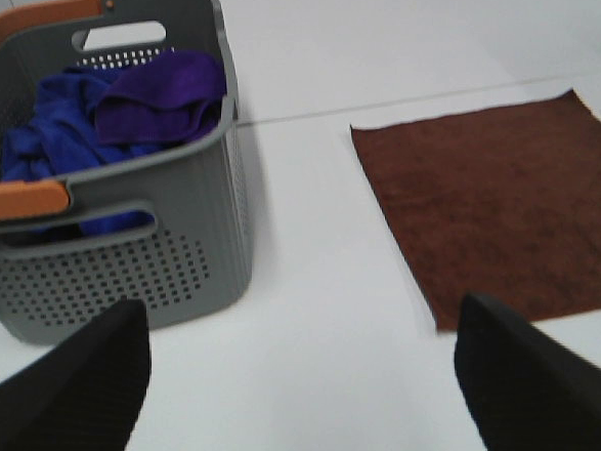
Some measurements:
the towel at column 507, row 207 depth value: 0.558 meters.
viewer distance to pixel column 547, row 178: 0.585 meters.
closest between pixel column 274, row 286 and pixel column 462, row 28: Pixel column 274, row 286.
